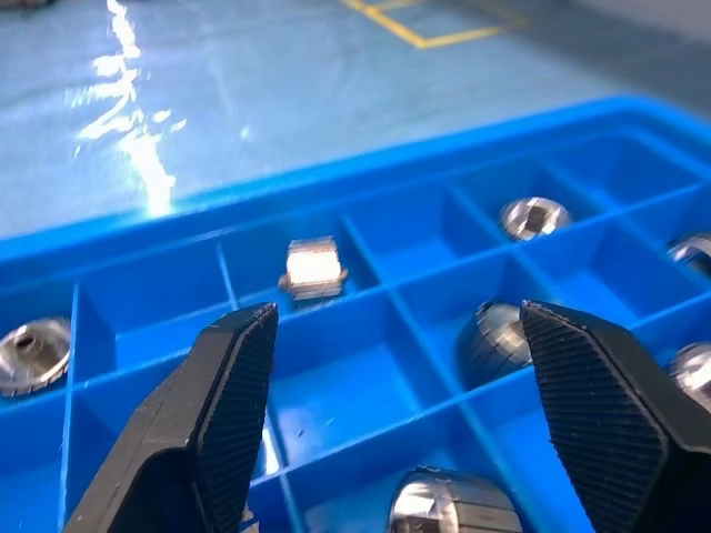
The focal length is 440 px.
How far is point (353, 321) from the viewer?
168 millimetres

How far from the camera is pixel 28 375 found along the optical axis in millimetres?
150

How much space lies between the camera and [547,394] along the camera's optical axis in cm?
9.3

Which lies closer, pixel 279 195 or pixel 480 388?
pixel 480 388

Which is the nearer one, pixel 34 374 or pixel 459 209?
pixel 34 374

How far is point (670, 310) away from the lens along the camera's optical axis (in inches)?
6.10

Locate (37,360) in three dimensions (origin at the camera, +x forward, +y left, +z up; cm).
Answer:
(15.1, 11.1, -3.3)

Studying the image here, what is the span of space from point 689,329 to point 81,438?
21.8 centimetres

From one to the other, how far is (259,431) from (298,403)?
0.085 m

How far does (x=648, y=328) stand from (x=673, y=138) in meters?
0.107

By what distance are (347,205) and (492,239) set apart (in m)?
0.064

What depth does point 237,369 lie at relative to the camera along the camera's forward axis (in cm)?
7.4

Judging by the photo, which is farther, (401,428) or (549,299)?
(549,299)

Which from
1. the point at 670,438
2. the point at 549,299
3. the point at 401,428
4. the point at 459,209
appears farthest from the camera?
the point at 459,209

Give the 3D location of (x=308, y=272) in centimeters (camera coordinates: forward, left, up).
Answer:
(18.1, 1.8, -0.3)

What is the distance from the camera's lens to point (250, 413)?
7.9 centimetres

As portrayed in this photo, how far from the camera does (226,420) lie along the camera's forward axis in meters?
0.068

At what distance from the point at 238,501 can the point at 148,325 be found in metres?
0.131

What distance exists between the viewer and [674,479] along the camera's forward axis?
6.0 cm

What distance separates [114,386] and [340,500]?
80mm

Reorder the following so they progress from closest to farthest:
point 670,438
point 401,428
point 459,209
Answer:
point 670,438 → point 401,428 → point 459,209

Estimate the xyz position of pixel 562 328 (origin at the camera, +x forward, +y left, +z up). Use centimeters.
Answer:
(8.6, -4.1, -1.2)

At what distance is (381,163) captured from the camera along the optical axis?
186mm
